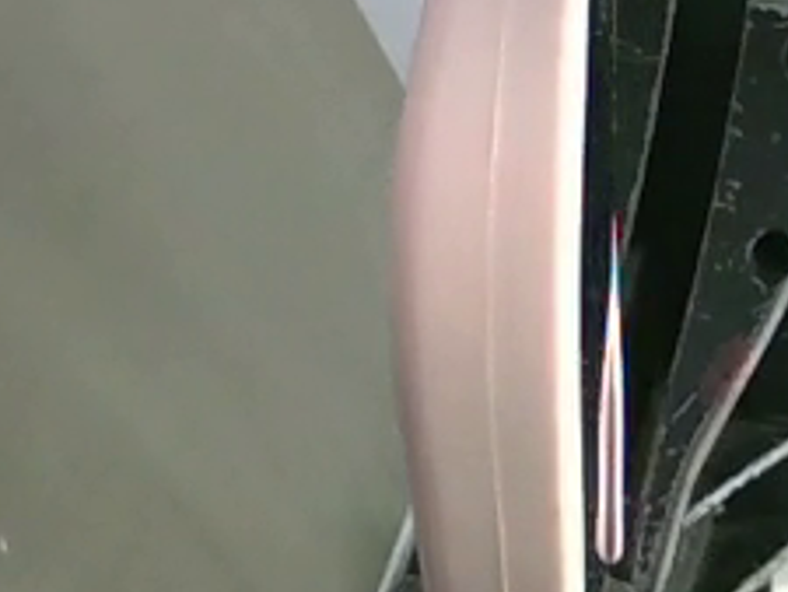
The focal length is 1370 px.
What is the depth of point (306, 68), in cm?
63.0
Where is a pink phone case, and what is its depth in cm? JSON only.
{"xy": [502, 57], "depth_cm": 9.0}
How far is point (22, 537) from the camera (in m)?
0.414
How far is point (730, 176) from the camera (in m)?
0.223
